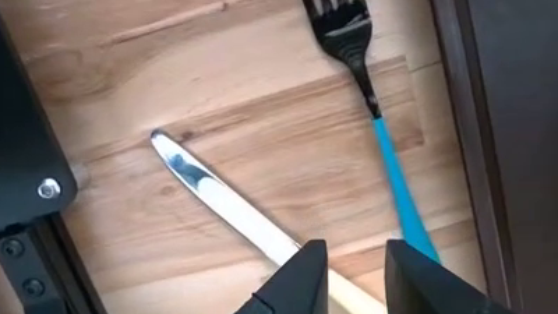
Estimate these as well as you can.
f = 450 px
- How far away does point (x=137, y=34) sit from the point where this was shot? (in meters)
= 0.209
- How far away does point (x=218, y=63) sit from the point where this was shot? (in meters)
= 0.210
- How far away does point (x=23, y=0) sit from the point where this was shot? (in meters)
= 0.208
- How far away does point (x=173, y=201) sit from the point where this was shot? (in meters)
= 0.223
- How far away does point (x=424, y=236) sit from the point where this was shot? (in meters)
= 0.220
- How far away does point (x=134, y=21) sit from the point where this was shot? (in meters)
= 0.207
